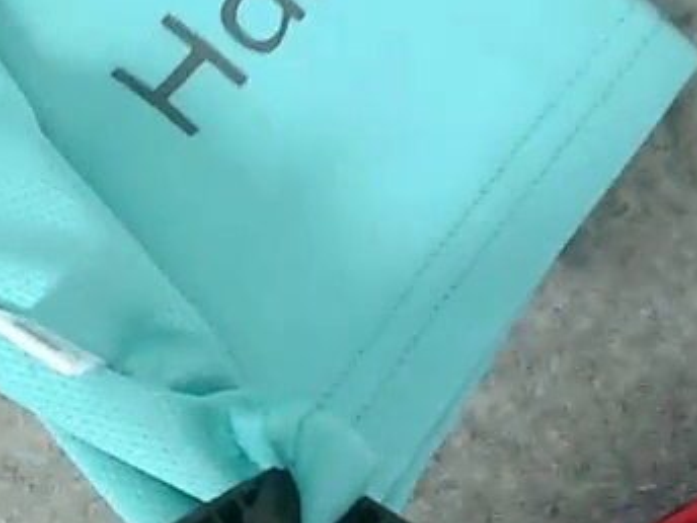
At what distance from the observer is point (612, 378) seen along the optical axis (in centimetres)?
21.6

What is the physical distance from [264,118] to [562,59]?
59mm

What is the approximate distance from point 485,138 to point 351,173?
1.06 inches

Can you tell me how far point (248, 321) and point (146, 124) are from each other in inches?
1.69

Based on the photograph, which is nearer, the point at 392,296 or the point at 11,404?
the point at 392,296

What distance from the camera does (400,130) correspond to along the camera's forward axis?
182mm

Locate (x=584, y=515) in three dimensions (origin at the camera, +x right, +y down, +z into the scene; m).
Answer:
(0.061, 0.065, 0.228)

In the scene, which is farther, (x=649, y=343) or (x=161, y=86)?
(x=649, y=343)

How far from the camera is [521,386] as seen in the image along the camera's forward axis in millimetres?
217

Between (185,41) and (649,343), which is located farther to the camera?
(649,343)

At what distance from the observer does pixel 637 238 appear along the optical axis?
20.6 centimetres

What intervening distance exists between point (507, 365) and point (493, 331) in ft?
0.13

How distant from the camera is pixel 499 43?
0.18 metres

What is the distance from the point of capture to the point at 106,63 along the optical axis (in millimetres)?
182

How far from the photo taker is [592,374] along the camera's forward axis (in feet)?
0.71

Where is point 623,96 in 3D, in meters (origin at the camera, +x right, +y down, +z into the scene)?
(0.054, -0.032, 0.182)

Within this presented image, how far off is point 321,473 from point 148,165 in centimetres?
8.3

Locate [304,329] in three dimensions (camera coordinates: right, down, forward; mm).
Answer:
(-9, 13, 178)

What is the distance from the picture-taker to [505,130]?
181mm

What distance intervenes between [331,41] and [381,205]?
3.3 centimetres

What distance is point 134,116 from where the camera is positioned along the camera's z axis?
18.2 cm
